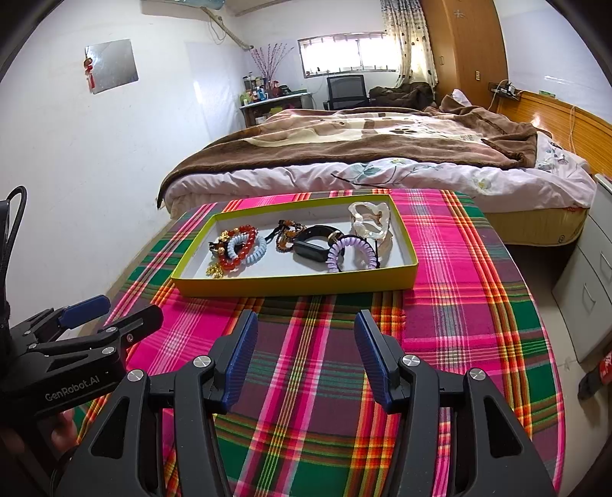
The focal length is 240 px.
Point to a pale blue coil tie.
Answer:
(252, 252)

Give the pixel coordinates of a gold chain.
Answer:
(214, 271)

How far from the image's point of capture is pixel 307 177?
2.202 feet

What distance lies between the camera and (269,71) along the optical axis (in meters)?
2.20

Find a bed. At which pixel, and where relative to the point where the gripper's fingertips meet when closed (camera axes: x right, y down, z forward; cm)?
(363, 153), offset (19.4, -37.8, 57.9)

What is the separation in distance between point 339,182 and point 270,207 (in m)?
0.35

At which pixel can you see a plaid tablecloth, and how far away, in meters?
(458, 306), 0.195 meters

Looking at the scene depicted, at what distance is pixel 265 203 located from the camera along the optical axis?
1.424 feet

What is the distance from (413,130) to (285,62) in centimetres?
218.8

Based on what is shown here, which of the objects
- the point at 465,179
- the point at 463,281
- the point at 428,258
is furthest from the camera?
the point at 465,179

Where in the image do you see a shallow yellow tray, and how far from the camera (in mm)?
[290,285], 233 mm

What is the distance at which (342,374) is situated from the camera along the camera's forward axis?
0.17 metres

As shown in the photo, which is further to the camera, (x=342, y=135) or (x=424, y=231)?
(x=342, y=135)

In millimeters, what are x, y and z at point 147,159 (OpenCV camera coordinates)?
(-1071, -663, 1242)

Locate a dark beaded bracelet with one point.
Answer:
(286,233)

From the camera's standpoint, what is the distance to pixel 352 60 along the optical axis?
2006mm

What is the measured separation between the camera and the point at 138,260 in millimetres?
1246

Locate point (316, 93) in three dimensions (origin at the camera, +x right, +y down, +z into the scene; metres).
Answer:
(0.149, -1.947, 2.312)

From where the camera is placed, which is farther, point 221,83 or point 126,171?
point 221,83

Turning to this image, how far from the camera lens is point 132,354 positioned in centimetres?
21.0

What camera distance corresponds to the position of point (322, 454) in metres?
0.12

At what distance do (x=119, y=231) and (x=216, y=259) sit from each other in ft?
4.20

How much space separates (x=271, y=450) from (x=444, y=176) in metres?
0.70
